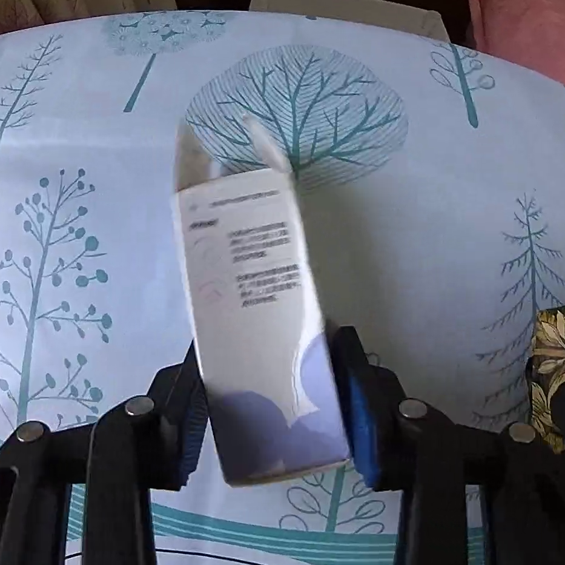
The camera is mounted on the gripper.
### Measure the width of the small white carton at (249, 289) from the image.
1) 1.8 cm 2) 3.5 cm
2

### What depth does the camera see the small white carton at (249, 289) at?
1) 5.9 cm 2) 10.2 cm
2

